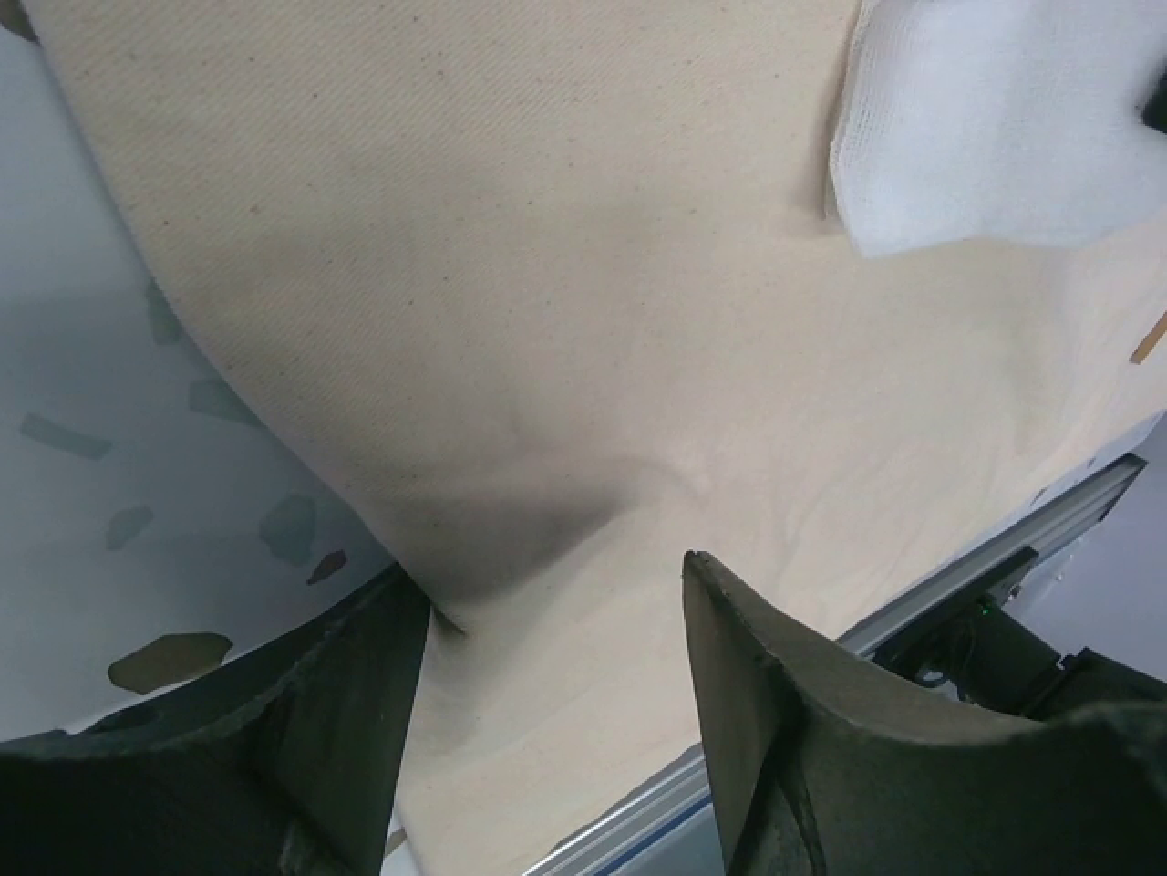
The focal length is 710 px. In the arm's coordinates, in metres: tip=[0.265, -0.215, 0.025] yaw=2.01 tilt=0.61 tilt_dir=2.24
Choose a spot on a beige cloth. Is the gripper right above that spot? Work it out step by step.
Beige cloth: at (504, 254)
Going straight down, the gripper lands at: (523, 521)
Error right in the picture: about 0.001 m
Error up in the picture: about 0.063 m
Picture right, in the arm's axes = (cos(yaw), sin(yaw)) = (cos(2.01), sin(2.01)) = (-0.425, 0.905)
Picture up, in the arm's axes = (-sin(yaw), cos(yaw)) = (-0.905, -0.425)
Move = error right * picture right + error up * picture up = 0.001 * (-0.425, 0.905) + 0.063 * (-0.905, -0.425) = (-0.057, -0.026) m
New position = tip + move = (0.265, -0.215) + (-0.057, -0.026) = (0.208, -0.241) m
Length of the move = sqrt((-0.057)^2 + (-0.026)^2) = 0.063 m
Lined up (within 0.02 m)? 0.063 >= 0.02, so no
